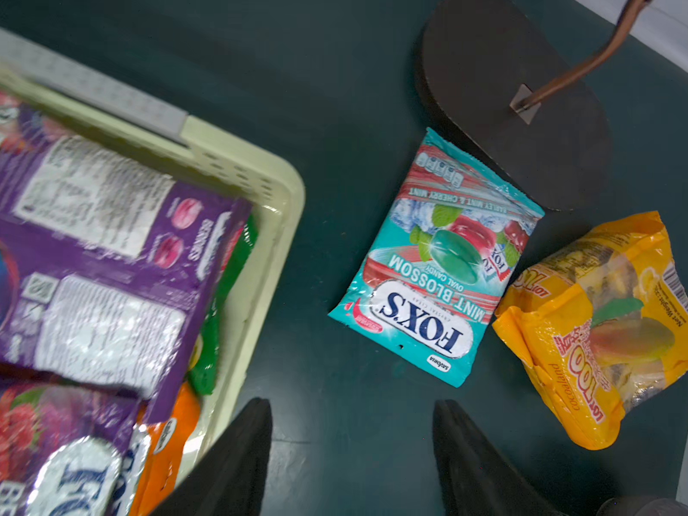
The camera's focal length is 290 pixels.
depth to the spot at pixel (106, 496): 16.7cm.
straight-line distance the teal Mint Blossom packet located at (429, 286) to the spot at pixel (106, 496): 24.0cm.
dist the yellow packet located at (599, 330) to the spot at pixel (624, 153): 20.2cm.
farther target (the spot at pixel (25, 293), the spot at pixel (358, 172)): The spot at pixel (358, 172).
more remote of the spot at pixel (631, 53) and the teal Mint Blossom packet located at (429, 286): The spot at pixel (631, 53).
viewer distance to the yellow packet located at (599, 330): 24.0cm.
